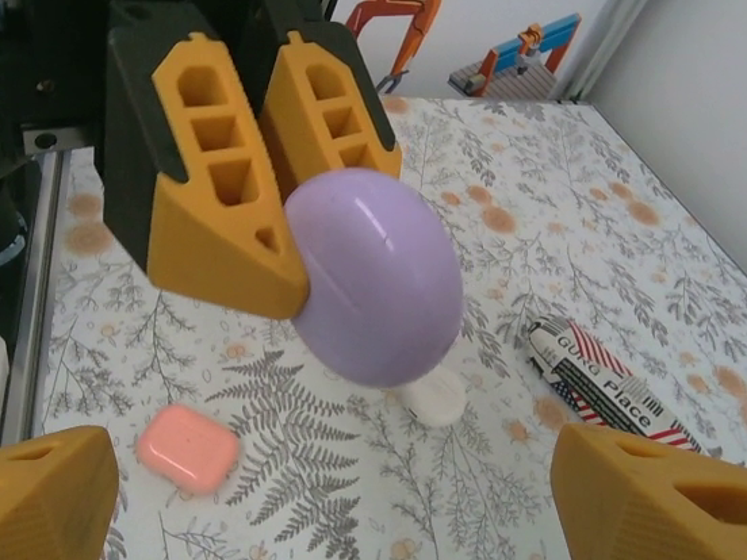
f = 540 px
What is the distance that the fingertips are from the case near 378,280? 3.2 cm
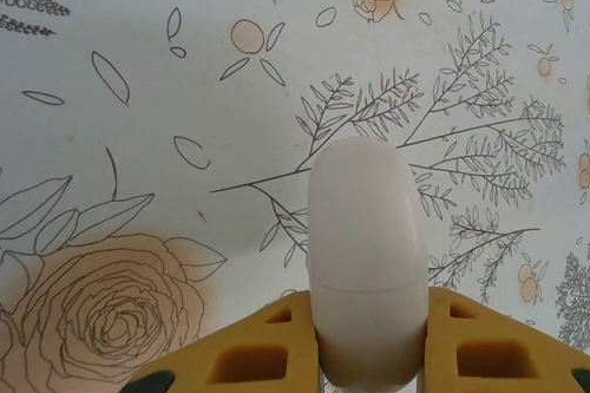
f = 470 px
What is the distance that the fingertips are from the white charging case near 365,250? 2.9 cm
